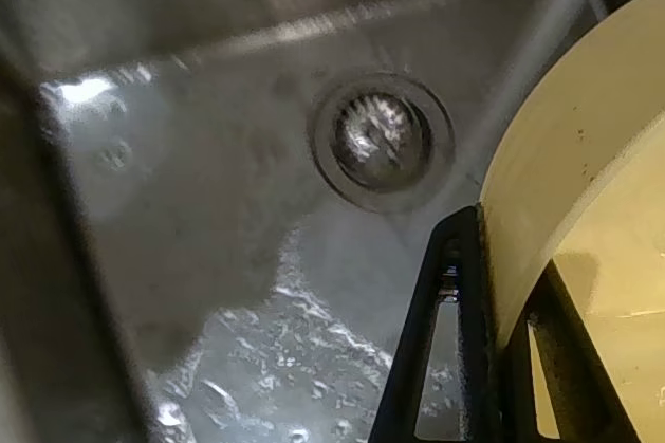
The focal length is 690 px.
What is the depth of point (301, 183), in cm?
54.0
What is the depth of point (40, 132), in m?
0.493
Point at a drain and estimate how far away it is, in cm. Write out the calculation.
Position in the image: (382, 141)
Edges: (316, 111), (444, 169)
Apparent span = √((444 − 316)² + (169 − 111)²) = 141 px
Actual span ≈ 11.4 cm
Depth = focal length × actual span / apparent span = 690 × 11.4 / 141 = 55.8 cm
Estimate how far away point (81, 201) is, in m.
0.501
